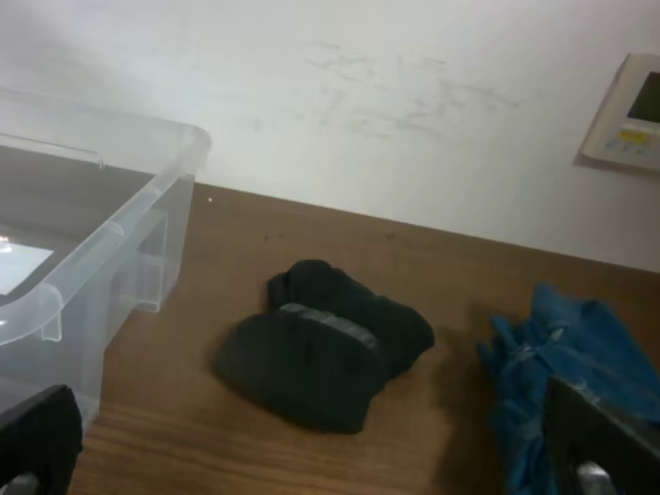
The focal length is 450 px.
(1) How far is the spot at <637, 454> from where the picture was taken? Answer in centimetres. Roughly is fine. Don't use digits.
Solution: seven centimetres
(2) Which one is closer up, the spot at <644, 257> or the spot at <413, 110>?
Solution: the spot at <413, 110>
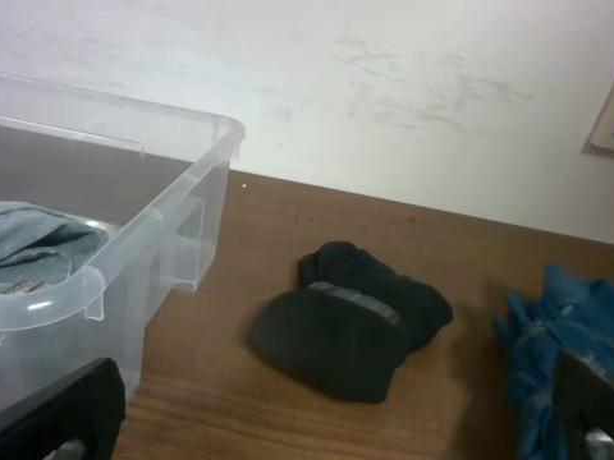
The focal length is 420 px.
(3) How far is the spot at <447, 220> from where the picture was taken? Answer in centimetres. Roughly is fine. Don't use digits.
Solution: sixty-one centimetres
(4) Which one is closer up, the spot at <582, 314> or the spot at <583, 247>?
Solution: the spot at <582, 314>
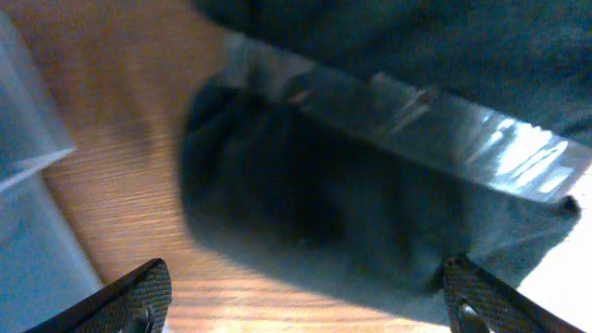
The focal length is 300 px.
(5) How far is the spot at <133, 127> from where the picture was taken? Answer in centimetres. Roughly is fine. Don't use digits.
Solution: thirteen centimetres
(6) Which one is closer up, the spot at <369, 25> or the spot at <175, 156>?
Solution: the spot at <369, 25>
